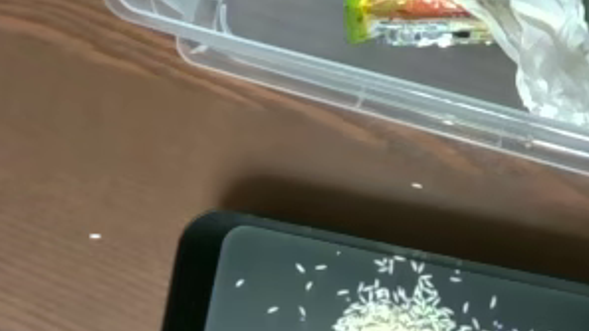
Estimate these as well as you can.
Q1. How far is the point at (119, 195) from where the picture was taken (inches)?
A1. approximately 16.6 inches

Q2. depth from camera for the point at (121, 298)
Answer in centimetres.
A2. approximately 41.6 centimetres

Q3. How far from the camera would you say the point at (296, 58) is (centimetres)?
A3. approximately 32.5 centimetres

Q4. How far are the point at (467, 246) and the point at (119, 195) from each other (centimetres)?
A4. approximately 22.0 centimetres

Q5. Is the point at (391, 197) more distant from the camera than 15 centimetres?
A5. yes

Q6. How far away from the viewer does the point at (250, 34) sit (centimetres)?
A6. approximately 40.5 centimetres

